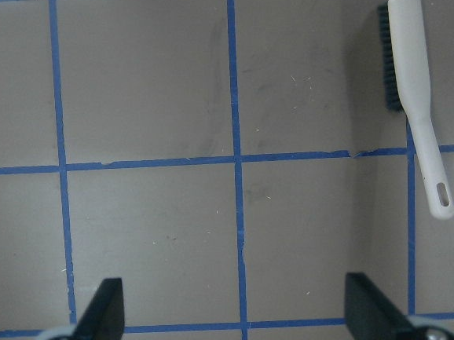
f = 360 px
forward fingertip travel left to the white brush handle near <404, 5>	30.6 cm
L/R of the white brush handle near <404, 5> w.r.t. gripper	Right
